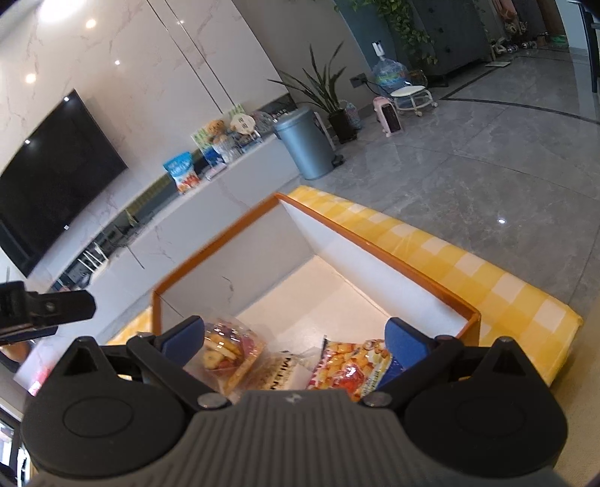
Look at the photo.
point x=387, y=96 z-depth (centimeters) = 179
point x=257, y=73 z-depth (centimeters) = 156
point x=250, y=427 z-depth (centimeters) = 5
point x=132, y=269 z-depth (centimeters) = 151
point x=164, y=323 z-depth (centimeters) = 29
point x=364, y=382 z-depth (centimeters) = 20
